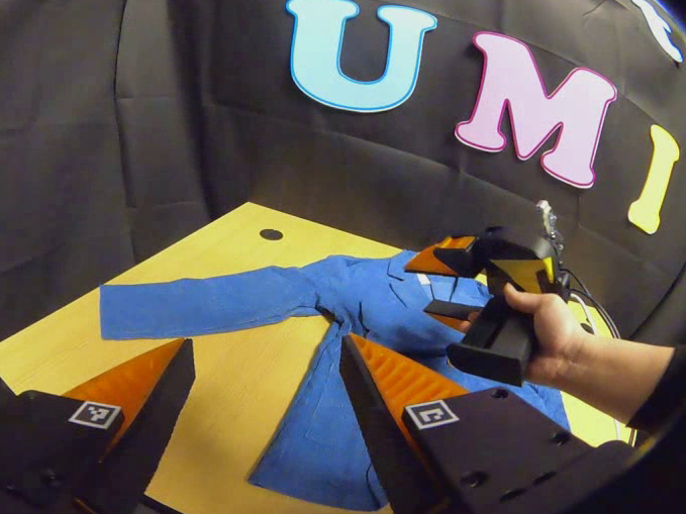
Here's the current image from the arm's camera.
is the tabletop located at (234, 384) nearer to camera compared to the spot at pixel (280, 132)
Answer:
yep
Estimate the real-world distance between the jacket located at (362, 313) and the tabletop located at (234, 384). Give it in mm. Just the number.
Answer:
253
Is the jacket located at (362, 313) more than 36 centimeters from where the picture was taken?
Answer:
yep
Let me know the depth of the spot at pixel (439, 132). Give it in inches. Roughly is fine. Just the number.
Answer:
26
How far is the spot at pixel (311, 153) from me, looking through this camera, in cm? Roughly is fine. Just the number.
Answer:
76
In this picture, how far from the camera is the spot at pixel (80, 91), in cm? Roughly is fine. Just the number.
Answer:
49
